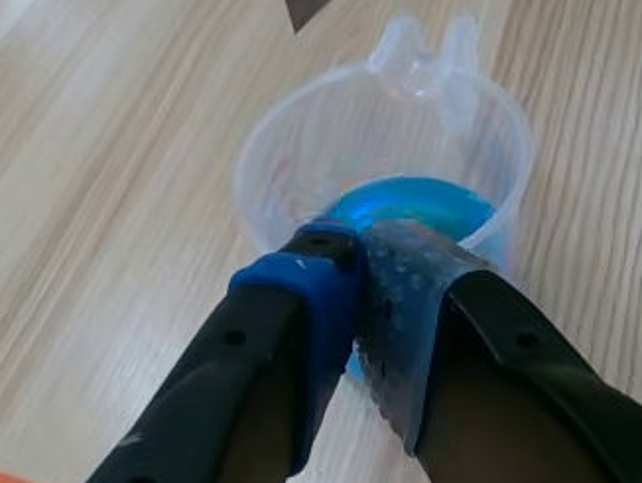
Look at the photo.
| 3D distance between pixel column 351, row 105 and pixel column 38, row 282 (mm) | 183 |
| pixel column 111, row 101 depth (from camera) (mm) | 440 |
| pixel column 233, row 482 z-depth (mm) | 73 |
| distance from camera to pixel column 81, row 229 (mm) | 381 |
| shallower of pixel column 351, row 105 and pixel column 6, row 284 | pixel column 351, row 105 |
